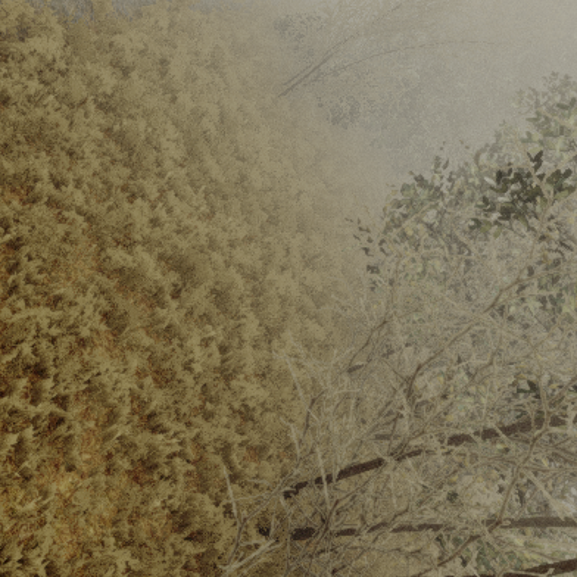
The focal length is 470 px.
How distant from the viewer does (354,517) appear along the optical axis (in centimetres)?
855

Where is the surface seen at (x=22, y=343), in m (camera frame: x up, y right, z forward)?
(-0.57, -2.81, 4.73)

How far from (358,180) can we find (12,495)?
20000mm

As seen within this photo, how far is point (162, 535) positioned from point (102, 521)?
88 cm

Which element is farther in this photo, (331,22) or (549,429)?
(331,22)

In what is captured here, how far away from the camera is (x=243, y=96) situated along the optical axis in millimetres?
14715

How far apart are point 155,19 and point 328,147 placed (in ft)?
34.3

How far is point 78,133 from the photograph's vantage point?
23.1 feet

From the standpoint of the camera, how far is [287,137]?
53.7 feet

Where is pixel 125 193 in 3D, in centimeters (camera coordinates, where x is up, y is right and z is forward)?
(157, -268, 735)

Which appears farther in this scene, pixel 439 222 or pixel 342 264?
pixel 342 264

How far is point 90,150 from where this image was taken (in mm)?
6847

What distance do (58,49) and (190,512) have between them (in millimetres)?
7364

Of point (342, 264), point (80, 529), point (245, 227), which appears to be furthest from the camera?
point (342, 264)

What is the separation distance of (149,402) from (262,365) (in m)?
2.67

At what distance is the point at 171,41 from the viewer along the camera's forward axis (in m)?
11.6

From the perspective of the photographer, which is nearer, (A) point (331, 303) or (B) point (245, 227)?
(B) point (245, 227)

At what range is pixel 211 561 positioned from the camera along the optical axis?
595 centimetres

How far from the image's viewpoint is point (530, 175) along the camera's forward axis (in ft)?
18.6

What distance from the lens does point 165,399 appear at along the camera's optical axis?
640cm

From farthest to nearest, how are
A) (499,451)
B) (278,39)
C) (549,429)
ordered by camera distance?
(278,39) → (499,451) → (549,429)

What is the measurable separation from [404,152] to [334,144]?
10044 mm

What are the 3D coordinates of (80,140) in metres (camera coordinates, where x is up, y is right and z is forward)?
(2.37, -3.33, 6.99)
